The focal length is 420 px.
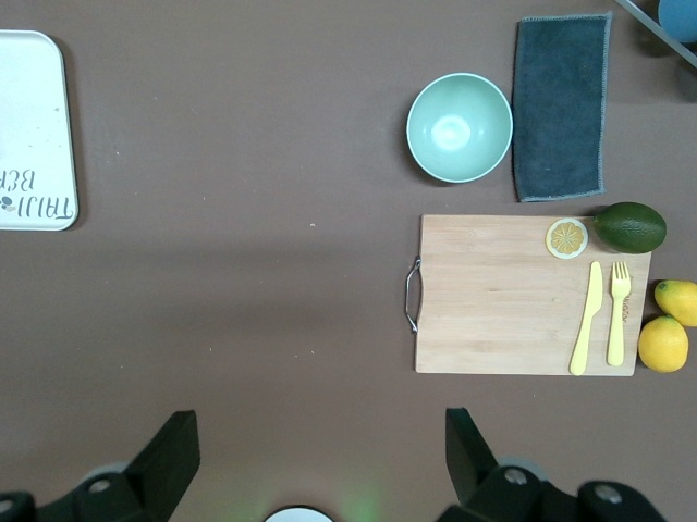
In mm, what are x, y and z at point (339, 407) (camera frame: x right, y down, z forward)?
(-18, 225, 654)

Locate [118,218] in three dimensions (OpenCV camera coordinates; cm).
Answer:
(-33.7, -6.5, 60.6)

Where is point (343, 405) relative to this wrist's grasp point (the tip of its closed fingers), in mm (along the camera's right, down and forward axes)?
(0, 162, 490)

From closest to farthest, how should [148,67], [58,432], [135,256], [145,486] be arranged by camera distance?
[145,486] < [148,67] < [135,256] < [58,432]

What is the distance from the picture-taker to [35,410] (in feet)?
2.176

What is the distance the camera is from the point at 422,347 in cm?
62.6

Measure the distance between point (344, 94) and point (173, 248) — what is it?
1.077 ft

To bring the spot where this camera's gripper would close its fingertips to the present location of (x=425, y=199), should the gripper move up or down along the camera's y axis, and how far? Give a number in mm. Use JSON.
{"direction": "up", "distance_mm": 149}

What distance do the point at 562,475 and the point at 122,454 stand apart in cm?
71.0

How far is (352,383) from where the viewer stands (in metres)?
0.647

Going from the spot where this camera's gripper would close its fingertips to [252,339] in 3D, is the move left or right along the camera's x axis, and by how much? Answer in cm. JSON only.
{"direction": "left", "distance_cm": 13.8}

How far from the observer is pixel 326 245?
1.998ft

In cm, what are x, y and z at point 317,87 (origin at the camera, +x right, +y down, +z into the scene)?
(-4.5, -23.8, 57.0)

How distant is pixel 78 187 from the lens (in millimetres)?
599

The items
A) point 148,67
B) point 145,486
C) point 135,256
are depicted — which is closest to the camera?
point 145,486

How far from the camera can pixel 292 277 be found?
61.8 centimetres

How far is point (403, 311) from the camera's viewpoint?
0.625 meters

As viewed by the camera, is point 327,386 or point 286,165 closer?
point 286,165

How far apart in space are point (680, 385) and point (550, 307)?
0.813 feet

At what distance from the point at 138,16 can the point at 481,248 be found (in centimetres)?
56.3

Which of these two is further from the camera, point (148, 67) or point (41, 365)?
point (41, 365)

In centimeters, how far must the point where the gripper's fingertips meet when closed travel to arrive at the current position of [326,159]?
47.1

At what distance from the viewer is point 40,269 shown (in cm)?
62.0

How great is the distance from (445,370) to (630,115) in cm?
43.9

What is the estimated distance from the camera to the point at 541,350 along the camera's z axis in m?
0.623

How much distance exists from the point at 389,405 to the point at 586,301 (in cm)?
33.0

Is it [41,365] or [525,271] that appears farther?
[41,365]
